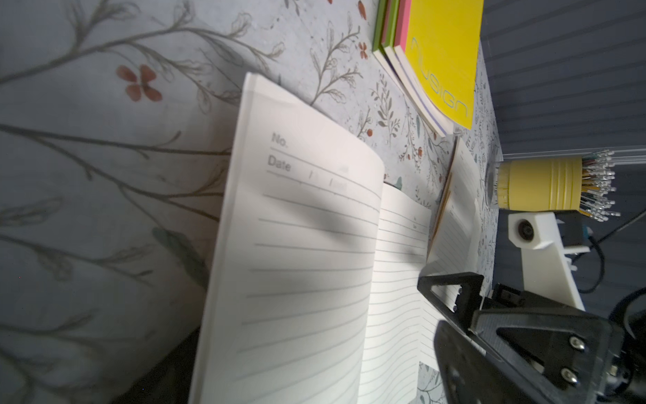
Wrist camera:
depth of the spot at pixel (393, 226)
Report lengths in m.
0.212 metres.

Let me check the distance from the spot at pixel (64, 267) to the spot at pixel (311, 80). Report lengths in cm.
12.9 centimetres.

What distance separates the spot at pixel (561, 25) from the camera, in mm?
441 millimetres.

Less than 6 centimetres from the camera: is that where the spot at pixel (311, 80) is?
No.

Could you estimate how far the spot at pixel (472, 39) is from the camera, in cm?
26.1 centimetres.

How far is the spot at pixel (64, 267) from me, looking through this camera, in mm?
70 millimetres.

